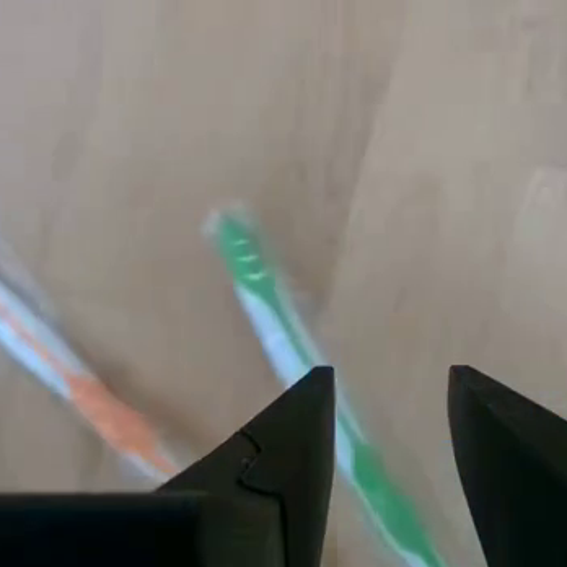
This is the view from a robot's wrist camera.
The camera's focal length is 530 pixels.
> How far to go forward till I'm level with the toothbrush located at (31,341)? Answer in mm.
About 74 millimetres.
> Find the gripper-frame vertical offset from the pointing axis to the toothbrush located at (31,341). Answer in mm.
Down: 26 millimetres.
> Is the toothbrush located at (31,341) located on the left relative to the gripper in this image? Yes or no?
yes
